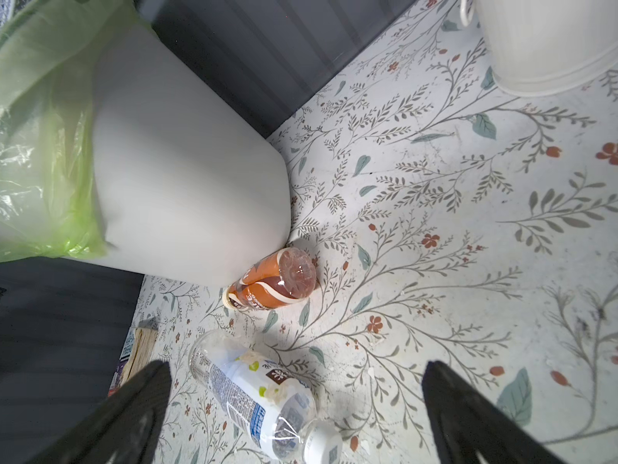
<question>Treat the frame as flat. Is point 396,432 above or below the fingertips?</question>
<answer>Point 396,432 appears below the fingertips in the frame.</answer>
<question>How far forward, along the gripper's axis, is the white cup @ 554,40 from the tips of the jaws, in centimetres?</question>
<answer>Something like 15.3 cm.</answer>
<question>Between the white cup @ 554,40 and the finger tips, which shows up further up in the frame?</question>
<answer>In the frame, the white cup @ 554,40 appears further up.</answer>
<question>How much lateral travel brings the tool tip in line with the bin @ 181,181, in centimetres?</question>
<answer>Around 11.3 cm to the left.</answer>
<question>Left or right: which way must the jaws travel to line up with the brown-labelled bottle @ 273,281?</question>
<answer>I'm going with left.</answer>
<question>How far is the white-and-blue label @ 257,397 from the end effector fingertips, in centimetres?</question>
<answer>The white-and-blue label @ 257,397 is 17.6 cm away.</answer>
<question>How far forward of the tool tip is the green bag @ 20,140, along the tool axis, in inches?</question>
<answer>About 4.5 in, forward only.</answer>
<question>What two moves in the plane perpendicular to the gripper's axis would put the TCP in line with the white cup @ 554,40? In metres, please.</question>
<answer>Aligning the claw with the white cup @ 554,40 in the end effector's frame takes 0.182 m to the right and 0.115 m up.</answer>
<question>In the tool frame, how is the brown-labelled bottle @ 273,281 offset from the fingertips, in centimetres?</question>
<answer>It's 2.3 cm to the left, 8.6 cm down and 16.1 cm forward in the gripper's frame.</answer>
